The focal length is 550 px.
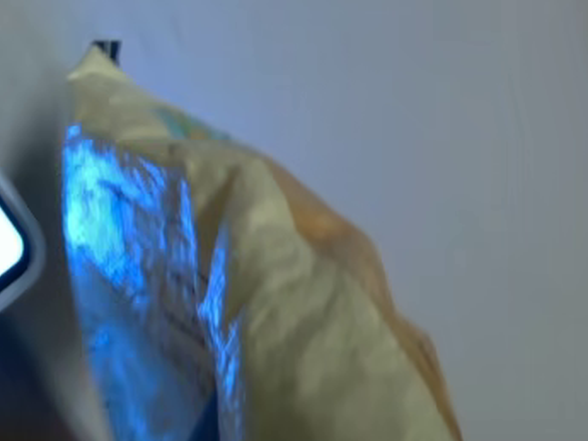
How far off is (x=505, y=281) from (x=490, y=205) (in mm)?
46

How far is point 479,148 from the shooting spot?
28.7 centimetres

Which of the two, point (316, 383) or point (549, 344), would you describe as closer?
point (316, 383)

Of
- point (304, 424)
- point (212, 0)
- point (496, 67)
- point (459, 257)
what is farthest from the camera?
point (459, 257)

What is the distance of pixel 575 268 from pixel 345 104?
16.3 cm

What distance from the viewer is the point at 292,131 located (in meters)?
0.273

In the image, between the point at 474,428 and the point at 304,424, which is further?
the point at 474,428

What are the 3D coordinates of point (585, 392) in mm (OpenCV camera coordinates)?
(177, 105, 342)

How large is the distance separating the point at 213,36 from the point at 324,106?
62mm

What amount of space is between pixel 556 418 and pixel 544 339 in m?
0.058

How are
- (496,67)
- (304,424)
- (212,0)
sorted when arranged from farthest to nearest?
1. (496,67)
2. (212,0)
3. (304,424)

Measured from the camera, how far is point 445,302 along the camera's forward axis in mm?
308

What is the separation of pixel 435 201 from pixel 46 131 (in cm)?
20.4

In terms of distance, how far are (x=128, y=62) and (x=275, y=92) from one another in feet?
0.236

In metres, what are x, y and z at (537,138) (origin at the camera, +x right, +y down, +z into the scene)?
(0.125, -0.042, 0.291)

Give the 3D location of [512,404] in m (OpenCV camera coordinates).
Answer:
(0.130, 0.110, 0.335)

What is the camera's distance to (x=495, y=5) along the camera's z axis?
0.270m

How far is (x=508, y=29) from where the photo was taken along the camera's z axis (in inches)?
10.82

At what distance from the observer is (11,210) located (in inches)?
9.72

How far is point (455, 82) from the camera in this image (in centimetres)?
27.6

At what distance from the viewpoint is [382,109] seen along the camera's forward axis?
0.274m

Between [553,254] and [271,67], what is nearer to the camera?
[271,67]

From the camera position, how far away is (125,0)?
0.826ft
